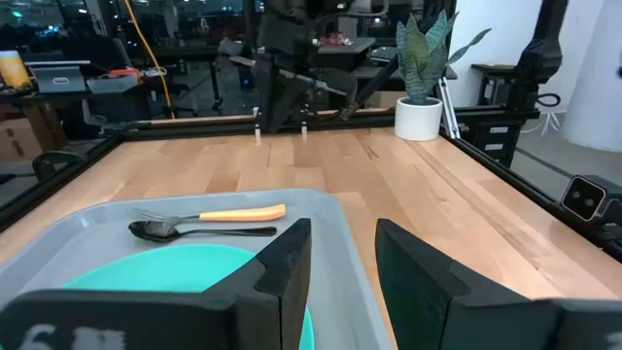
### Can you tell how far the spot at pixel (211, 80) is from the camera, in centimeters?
331.9 cm

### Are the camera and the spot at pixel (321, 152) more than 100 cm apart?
no

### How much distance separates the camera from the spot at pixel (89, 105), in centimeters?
245.5 cm

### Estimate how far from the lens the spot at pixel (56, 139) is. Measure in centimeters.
262.7 cm

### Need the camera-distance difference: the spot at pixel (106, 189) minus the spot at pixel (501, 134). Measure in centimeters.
-29.5 cm

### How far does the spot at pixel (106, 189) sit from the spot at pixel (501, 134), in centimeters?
88.7 cm

